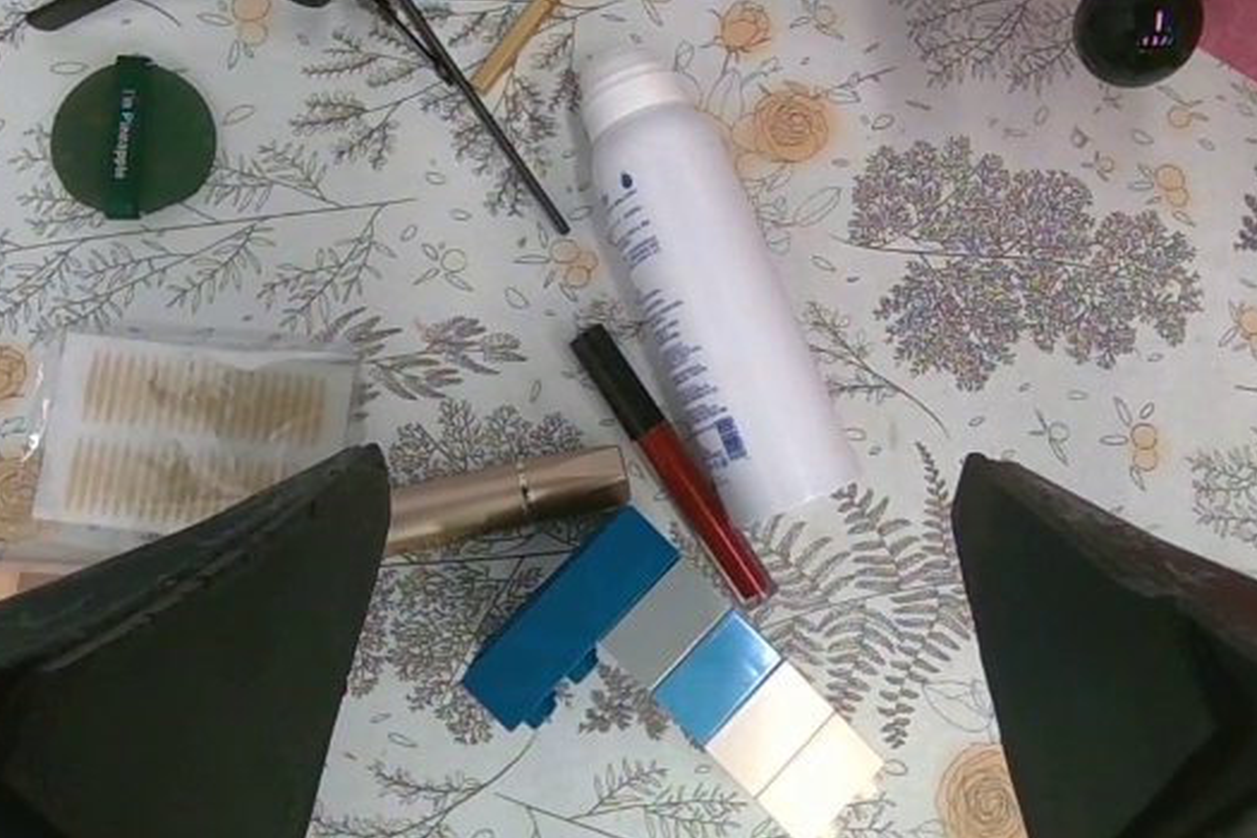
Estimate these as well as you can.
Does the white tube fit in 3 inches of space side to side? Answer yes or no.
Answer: Yes.
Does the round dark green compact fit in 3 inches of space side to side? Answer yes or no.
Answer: Yes.
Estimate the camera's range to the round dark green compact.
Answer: Maybe 13.0 inches.
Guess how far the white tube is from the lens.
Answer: Depth: 12.3 inches.
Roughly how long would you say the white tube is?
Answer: Maybe 6.0 inches.
